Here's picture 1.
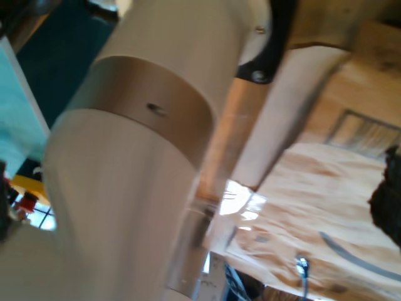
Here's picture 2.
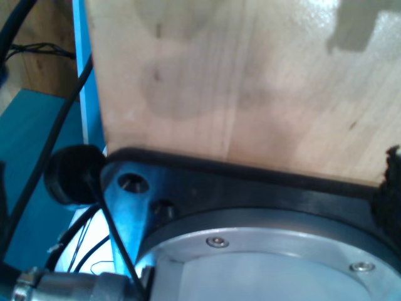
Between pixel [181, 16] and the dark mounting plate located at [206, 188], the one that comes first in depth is pixel [181, 16].
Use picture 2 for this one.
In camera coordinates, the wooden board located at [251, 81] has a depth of 11.2 cm.
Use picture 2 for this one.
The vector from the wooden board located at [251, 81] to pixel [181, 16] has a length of 2.7 cm.
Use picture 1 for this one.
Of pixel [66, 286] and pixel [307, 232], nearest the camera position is pixel [66, 286].
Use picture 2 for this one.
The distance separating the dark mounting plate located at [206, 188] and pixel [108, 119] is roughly 4.3 cm.
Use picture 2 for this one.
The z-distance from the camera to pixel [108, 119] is 13.1 cm.
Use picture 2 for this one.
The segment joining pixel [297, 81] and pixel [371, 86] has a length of 2.0 cm.
